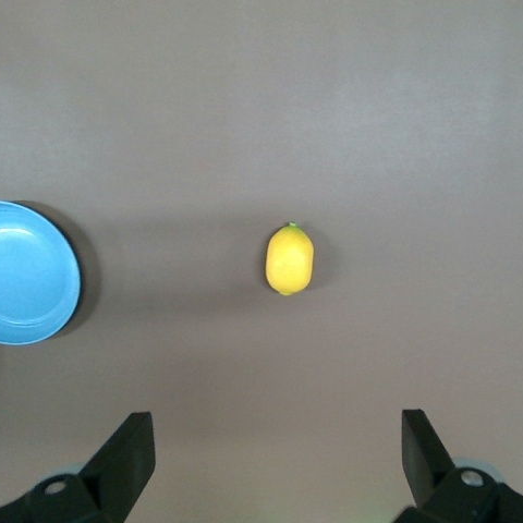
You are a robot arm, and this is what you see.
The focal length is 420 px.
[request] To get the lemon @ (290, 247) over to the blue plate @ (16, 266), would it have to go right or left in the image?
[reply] left
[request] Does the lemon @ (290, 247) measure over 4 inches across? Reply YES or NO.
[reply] NO
